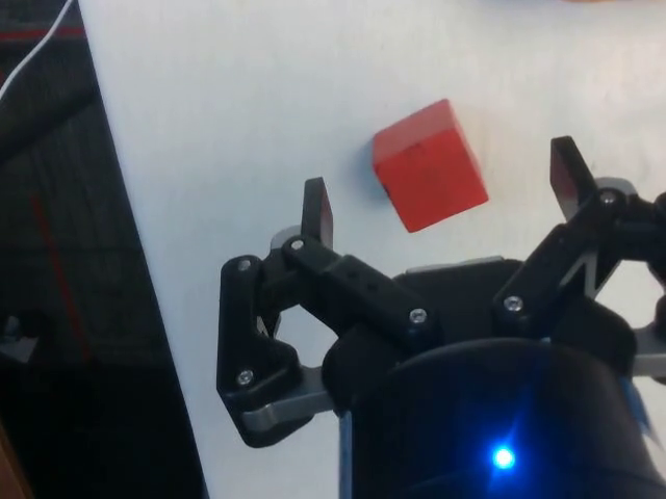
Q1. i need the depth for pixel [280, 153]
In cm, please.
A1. Approximately 39.4 centimetres.

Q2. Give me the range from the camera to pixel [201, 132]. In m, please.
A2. About 0.391 metres from the camera.

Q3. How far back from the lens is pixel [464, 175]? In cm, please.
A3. I'd estimate 33.7 centimetres.

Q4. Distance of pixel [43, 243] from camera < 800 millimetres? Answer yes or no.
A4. no

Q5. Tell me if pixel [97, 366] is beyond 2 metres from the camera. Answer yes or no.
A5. no

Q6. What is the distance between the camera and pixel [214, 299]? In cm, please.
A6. Around 45.7 centimetres.

